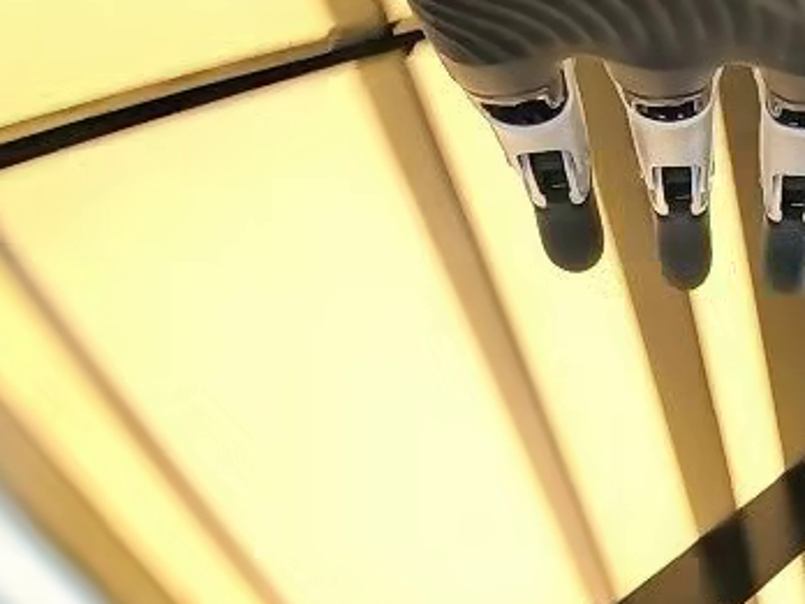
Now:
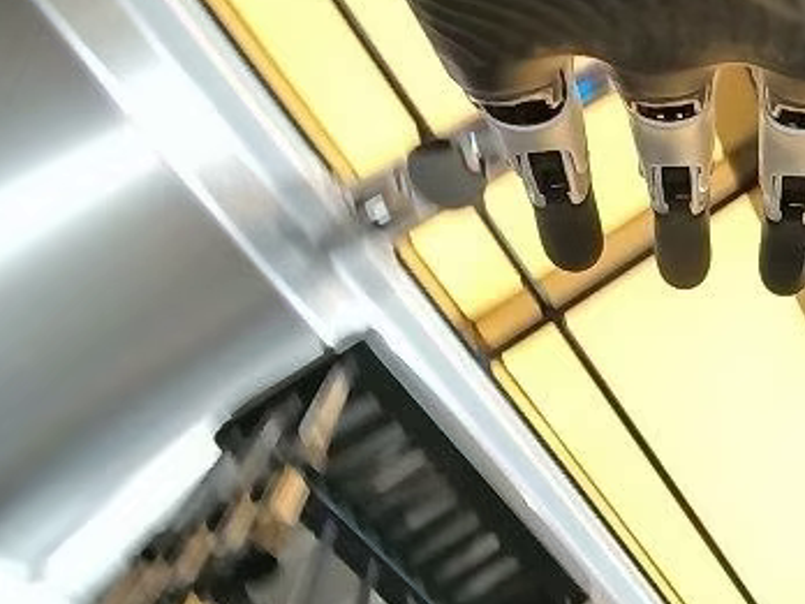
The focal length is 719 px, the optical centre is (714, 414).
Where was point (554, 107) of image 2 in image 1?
on the gripper
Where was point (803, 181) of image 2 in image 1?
on the gripper
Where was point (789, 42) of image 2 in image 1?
on the gripper
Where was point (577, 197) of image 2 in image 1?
on the gripper
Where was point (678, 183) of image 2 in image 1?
on the gripper
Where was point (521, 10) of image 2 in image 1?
on the gripper
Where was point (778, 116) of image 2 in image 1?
on the gripper
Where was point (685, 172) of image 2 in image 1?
on the gripper
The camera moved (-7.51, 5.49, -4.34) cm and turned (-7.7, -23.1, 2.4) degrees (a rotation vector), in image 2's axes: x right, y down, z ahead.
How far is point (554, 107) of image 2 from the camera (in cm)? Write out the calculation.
Same point in image 1: it moves with the camera, so can't triangulate
Depth ≈ 12.5 cm
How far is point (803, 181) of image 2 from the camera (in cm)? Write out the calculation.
Same point in image 1: it moves with the camera, so can't triangulate
Depth ≈ 16.0 cm
